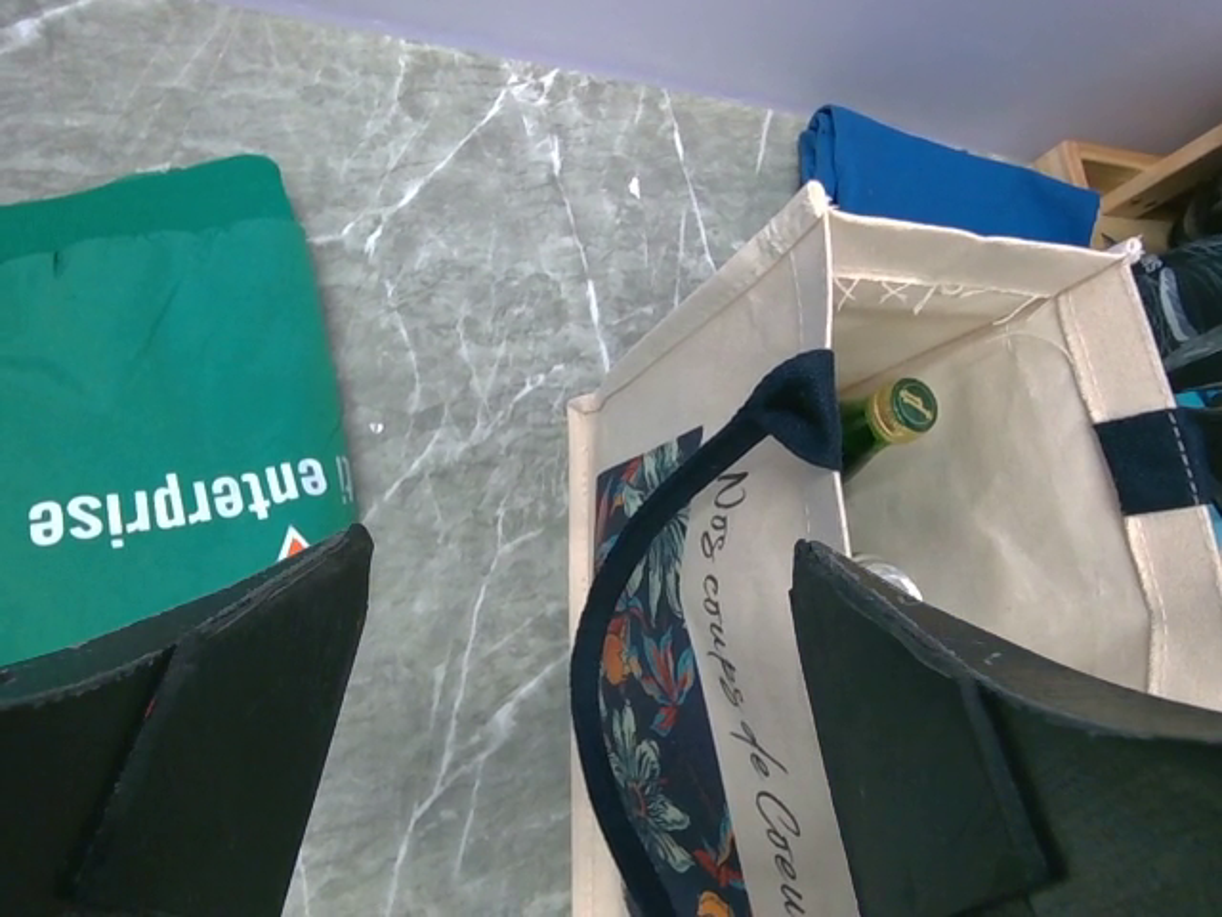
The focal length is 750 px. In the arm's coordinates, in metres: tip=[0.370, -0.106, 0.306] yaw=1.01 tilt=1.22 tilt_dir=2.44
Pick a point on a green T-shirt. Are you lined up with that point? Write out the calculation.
Green T-shirt: at (153, 384)
Spot straight below the gripper: (413, 645)
Error right in the image ≈ -0.136 m
Error up in the image ≈ 0.108 m
Image right, in the arm's axes = (cos(yaw), sin(yaw)) = (cos(1.01), sin(1.01)) = (0.532, 0.847)
Image up, in the arm's axes = (-sin(yaw), cos(yaw)) = (-0.847, 0.532)
Move = error right * image right + error up * image up = -0.136 * (0.532, 0.847) + 0.108 * (-0.847, 0.532) = (-0.164, -0.058) m
Target = tip + move = (0.370, -0.106) + (-0.164, -0.058) = (0.206, -0.164) m
Distance to move = sqrt((-0.164)^2 + (-0.058)^2) = 0.174 m
Lined up (within 0.02 m)? 0.174 >= 0.02, so no
